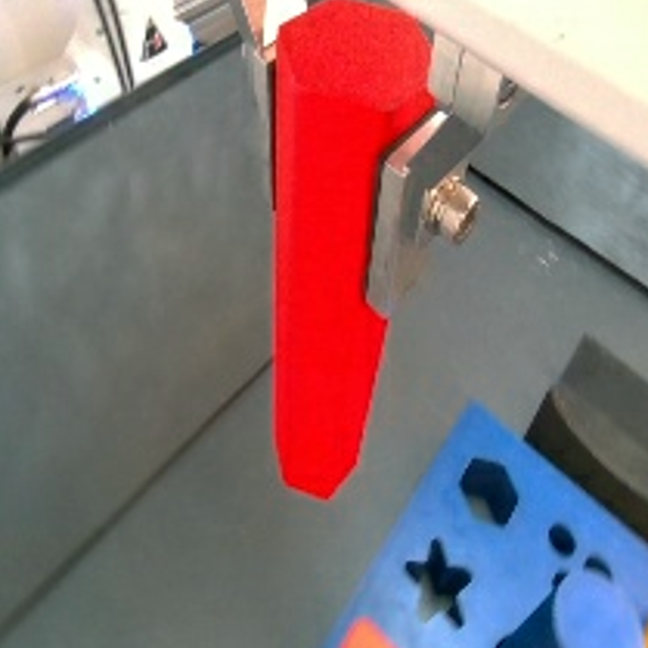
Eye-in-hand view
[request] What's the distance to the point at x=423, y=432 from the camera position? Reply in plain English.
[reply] From the viewpoint of this photo, the point at x=423, y=432 is 447 millimetres away.
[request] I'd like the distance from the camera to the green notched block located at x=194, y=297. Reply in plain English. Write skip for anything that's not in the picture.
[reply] skip
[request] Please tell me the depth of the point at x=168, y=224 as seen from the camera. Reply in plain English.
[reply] The camera's distance to the point at x=168, y=224 comes out to 419 millimetres.
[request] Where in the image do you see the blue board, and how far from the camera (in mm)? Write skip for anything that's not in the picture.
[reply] x=510, y=553, 345 millimetres
